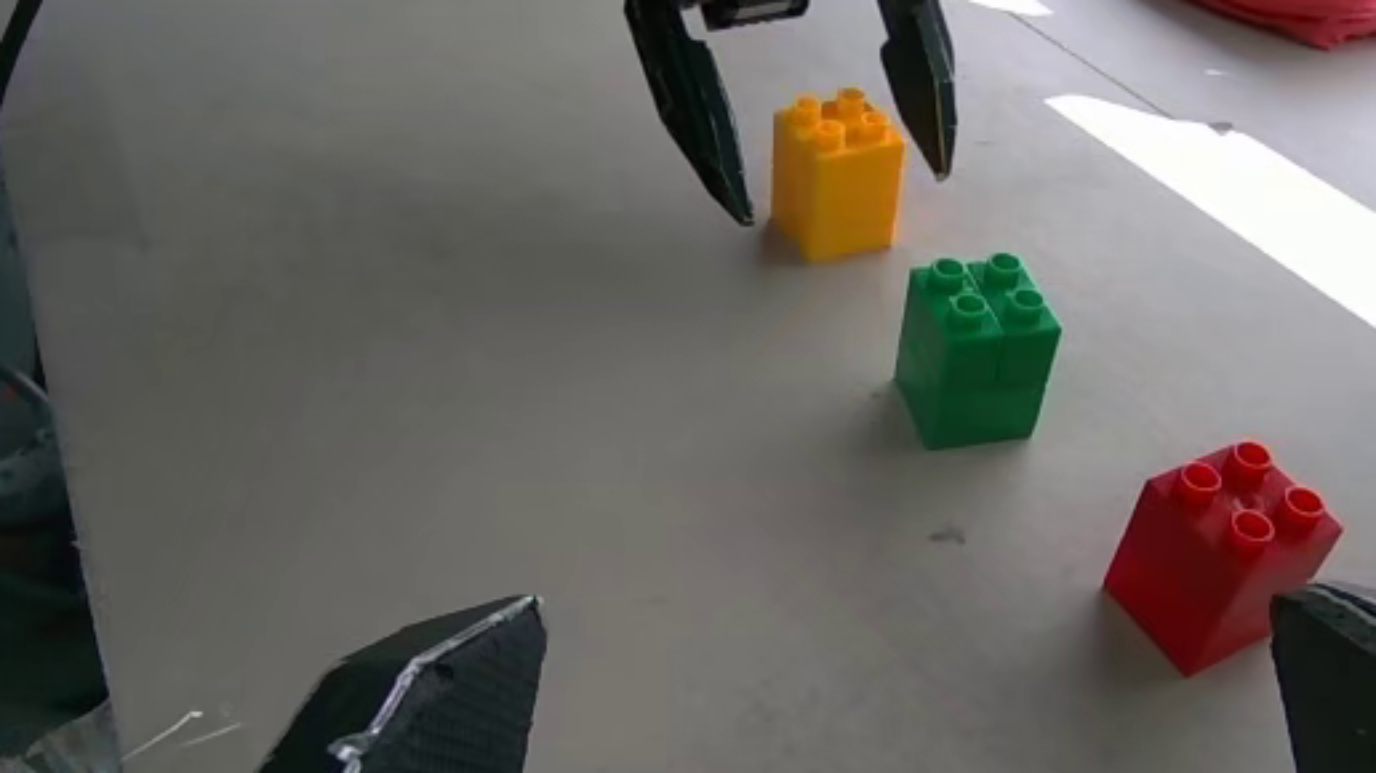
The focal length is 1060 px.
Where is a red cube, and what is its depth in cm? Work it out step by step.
Pixel: (1225, 534)
Edges: (1142, 625), (1289, 478)
Size in pixels = √((1289 − 1142)² + (625 − 478)²) = 208 px
Real size ≈ 4.5 cm
Depth = focal length × real size / size in pixels = 1060 × 4.5 / 208 = 22.9 cm
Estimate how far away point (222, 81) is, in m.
0.384
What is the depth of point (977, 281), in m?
0.264
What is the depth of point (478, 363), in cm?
28.7
